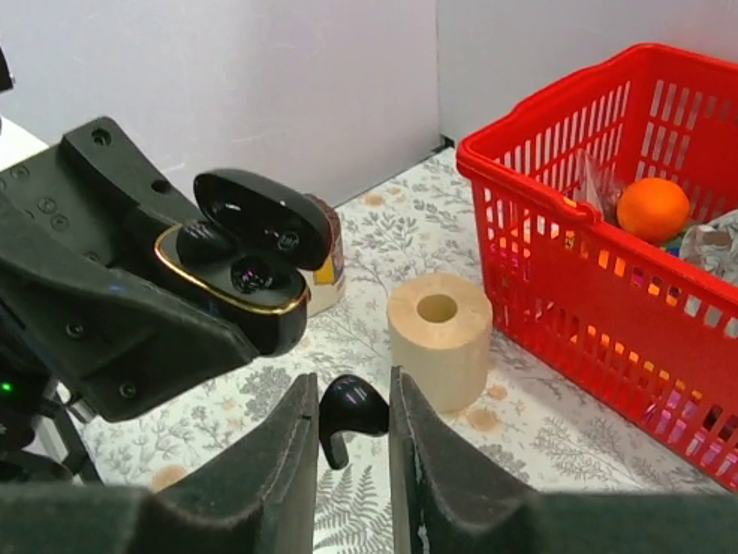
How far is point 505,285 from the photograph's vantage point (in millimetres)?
627

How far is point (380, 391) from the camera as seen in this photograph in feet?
2.135

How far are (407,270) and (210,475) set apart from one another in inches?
28.38

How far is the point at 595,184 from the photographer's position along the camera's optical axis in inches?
26.86

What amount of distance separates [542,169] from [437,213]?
24.8 centimetres

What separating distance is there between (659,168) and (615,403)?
312mm

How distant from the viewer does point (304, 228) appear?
0.179 metres

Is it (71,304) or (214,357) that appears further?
(71,304)

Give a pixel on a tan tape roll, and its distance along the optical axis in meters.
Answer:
[439, 343], 0.557 meters

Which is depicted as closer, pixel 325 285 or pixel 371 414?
pixel 371 414

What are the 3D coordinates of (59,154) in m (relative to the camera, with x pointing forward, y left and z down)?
(0.234, 0.123, -0.048)

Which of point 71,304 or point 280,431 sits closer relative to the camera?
point 280,431

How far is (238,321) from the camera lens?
0.179 meters

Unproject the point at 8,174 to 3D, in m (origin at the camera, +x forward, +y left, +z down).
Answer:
(0.221, 0.136, -0.039)

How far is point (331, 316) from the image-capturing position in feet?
2.445

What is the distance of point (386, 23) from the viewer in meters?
0.871

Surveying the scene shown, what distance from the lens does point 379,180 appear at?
1.029 m

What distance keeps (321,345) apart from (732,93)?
1.724 feet
